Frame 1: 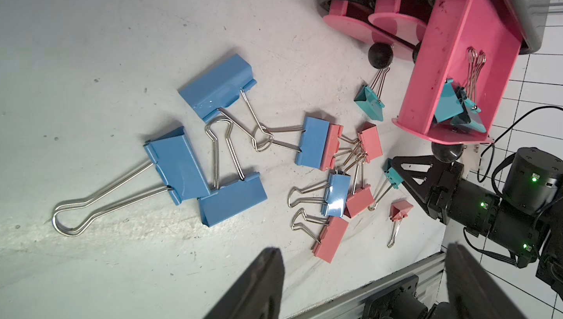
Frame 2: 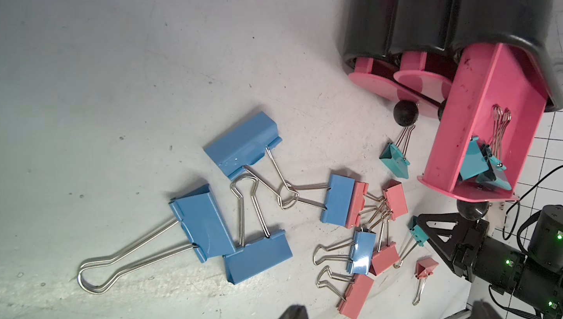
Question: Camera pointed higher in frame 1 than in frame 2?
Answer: No

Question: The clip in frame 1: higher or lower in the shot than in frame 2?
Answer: Higher

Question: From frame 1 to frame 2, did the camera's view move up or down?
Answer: Up

